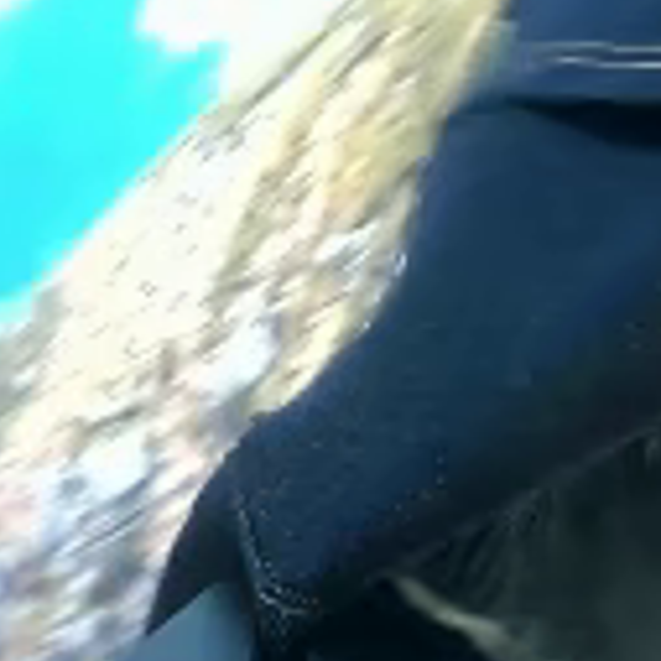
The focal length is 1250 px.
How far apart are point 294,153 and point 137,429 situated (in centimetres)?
16.0

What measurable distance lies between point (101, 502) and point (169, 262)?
129 millimetres

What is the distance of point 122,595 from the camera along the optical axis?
0.630 meters

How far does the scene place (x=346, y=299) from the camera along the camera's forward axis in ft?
1.927

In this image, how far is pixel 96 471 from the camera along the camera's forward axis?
2.102ft

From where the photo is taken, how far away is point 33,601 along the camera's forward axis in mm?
650

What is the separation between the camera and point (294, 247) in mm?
602

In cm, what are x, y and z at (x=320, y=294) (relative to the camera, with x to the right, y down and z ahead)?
(-0.5, -1.7, 59.3)

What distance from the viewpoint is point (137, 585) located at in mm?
626

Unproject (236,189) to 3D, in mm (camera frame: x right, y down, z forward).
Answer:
(-47, -70, 626)

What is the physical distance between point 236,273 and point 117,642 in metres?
0.200

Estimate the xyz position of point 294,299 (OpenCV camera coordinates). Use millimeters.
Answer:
(-17, -15, 599)

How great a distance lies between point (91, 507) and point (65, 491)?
18 millimetres

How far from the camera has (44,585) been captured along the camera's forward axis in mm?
648

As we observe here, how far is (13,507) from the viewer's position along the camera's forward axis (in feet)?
2.163

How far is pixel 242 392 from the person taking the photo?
1.991ft
